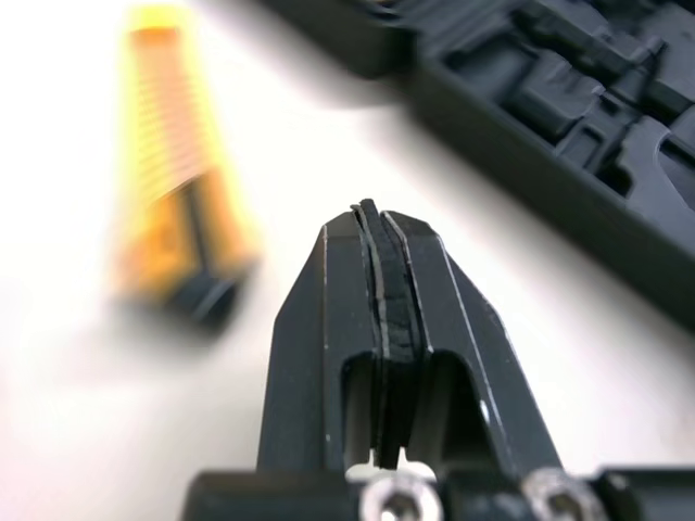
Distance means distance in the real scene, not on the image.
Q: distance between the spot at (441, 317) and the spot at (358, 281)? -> About 13 mm
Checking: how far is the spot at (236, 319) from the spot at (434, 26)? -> About 147 mm
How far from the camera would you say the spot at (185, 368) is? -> About 116 mm
